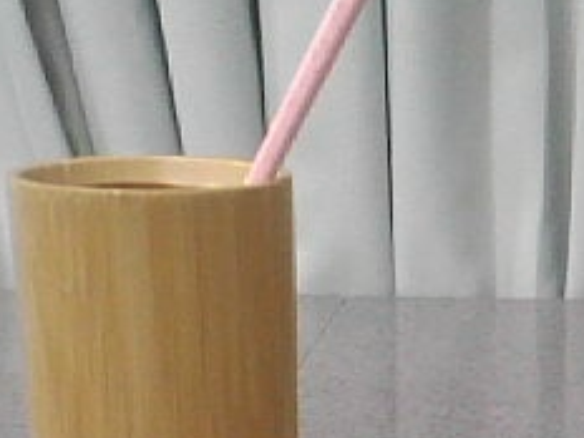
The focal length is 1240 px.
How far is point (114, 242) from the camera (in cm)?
33.2
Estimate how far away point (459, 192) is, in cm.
77.0
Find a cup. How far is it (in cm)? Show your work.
Location: (157, 263)
Edges: (31, 397), (295, 386)
Apparent size = √((295 − 31)² + (397 − 386)²) = 264 px
Real size ≈ 7.6 cm
Distance = focal length × real size ÷ apparent size = 1240 × 7.6 ÷ 264 = 35.7 cm
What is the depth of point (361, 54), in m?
0.74
